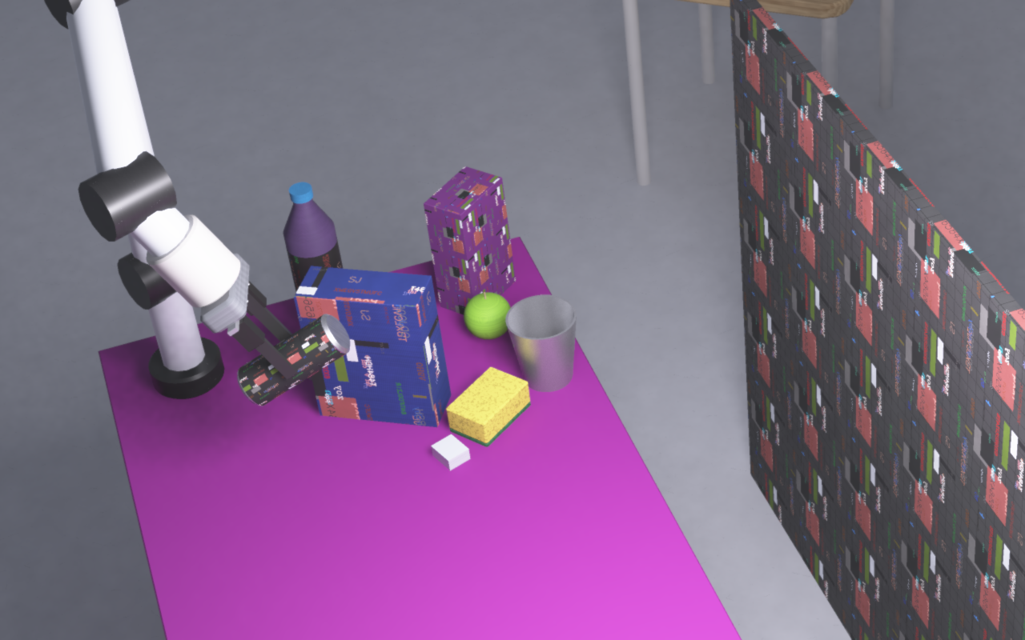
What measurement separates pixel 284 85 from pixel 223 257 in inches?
85.84

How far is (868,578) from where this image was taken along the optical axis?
2.814 m

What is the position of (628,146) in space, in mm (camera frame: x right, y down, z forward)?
(234, -352, 4047)

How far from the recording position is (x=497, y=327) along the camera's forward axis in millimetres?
2623

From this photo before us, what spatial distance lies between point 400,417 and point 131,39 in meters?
2.323

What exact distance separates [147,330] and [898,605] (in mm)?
1626

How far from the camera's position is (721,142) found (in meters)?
4.023

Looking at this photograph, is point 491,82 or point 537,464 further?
point 491,82

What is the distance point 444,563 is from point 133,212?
549 mm

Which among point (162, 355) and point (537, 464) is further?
point (162, 355)

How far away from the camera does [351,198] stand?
4.008 meters

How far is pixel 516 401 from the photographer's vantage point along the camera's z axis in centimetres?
251.1

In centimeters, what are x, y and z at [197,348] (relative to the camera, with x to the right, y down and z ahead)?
(-41.2, 3.7, 261.3)

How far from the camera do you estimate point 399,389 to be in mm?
2504

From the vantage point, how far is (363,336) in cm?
246.2

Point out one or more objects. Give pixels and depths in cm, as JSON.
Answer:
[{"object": "box", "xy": [382, 347], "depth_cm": 246.5}, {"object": "sponge", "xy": [488, 406], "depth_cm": 249.0}]

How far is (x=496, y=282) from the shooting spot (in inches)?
106.50

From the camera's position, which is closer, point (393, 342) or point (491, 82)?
point (393, 342)
